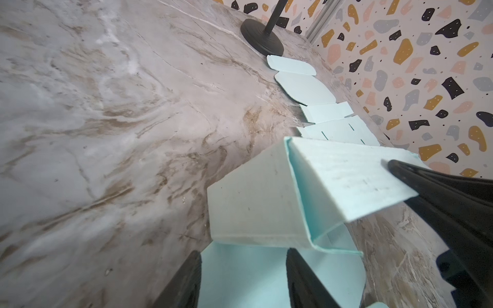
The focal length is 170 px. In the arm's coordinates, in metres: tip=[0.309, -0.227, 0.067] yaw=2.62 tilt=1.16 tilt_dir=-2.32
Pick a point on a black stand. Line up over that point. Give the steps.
Black stand: pixel (264, 41)
Spot straight below the gripper: (208, 274)
Offset right in the picture: about 0.070 m
Offset up in the picture: about 0.412 m
Picture right, in the arm's axes = (cos(yaw), sin(yaw)) = (cos(2.62), sin(2.62)) = (-0.867, 0.498)
Picture up, in the arm's axes = (-sin(yaw), cos(yaw)) = (-0.498, -0.867)
Move = offset right * picture right + offset up * picture up = 0.070 * (-0.867, 0.498) + 0.412 * (-0.498, -0.867) = (-0.266, -0.322) m
New position = tip + move = (0.309, -0.227) + (-0.266, -0.322) = (0.043, -0.549) m
Distance to move = sqrt((-0.266)^2 + (-0.322)^2) = 0.418 m
Lined up before the move (within 0.02 m)? 0.418 >= 0.02, so no
